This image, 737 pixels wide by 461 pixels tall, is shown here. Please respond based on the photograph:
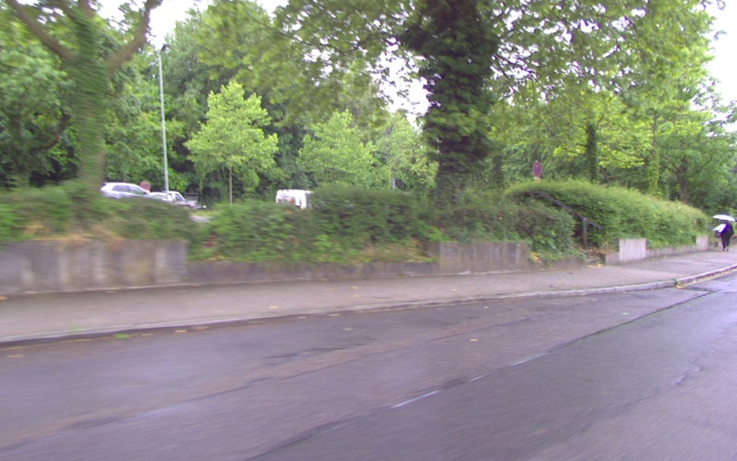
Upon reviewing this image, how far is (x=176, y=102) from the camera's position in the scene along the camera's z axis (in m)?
54.1

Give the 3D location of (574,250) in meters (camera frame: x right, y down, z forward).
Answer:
(5.41, 0.49, 15.79)

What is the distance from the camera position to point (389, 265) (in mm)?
11543

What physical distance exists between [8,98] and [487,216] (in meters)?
22.9

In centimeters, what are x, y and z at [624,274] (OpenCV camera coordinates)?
(603, 98, 1434)

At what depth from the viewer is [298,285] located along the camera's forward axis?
32.2 feet

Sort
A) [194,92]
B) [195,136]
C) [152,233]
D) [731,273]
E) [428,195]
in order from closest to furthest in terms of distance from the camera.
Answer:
[152,233] → [428,195] → [731,273] → [195,136] → [194,92]

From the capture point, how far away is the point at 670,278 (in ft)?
45.9

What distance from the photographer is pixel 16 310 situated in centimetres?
665

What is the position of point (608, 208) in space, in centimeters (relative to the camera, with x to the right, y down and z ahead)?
(706, -65, 1776)

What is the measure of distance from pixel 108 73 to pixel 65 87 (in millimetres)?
20953

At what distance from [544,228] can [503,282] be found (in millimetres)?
5082

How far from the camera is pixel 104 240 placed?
325 inches

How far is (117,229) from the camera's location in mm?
8512

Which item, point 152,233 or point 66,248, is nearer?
point 66,248

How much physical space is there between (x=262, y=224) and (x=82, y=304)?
3852 mm

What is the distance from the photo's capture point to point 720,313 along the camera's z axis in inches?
377

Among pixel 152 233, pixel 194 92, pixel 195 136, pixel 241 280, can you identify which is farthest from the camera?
pixel 194 92

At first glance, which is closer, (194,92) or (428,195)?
(428,195)

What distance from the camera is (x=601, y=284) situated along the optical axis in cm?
1221

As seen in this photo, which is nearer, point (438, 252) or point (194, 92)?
point (438, 252)

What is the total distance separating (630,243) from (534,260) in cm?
634

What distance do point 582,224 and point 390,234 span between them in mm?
8282
